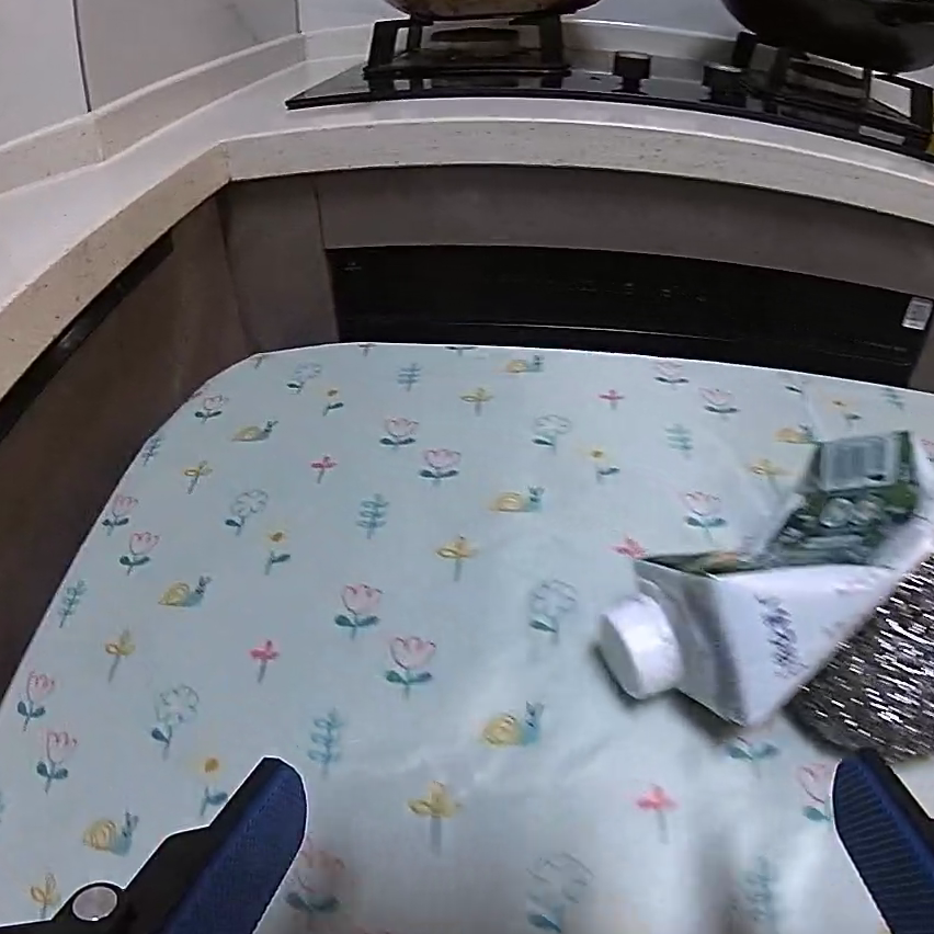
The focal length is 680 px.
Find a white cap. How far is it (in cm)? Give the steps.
Pixel: (637, 639)
Opposite edges: (619, 602), (660, 692)
Span in pixels = sqrt((660 - 619)^2 + (692 - 602)^2) = 99 px
Real span: about 2.8 cm
Depth = focal length * real span / span in pixels = 680 * 2.8 / 99 = 19.2 cm
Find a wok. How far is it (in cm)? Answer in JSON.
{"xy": [795, 1], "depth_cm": 49.7}
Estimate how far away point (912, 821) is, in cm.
8.5
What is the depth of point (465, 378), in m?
0.319
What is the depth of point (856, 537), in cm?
18.8
